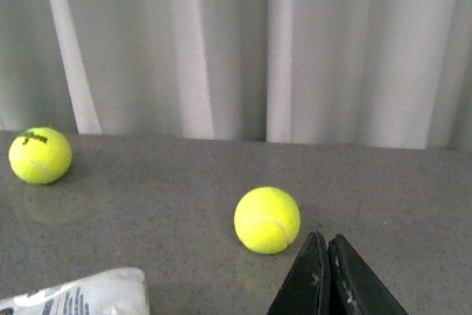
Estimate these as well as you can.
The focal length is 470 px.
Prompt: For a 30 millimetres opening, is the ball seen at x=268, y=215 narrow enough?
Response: No

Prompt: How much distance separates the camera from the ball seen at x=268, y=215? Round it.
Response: 0.45 metres

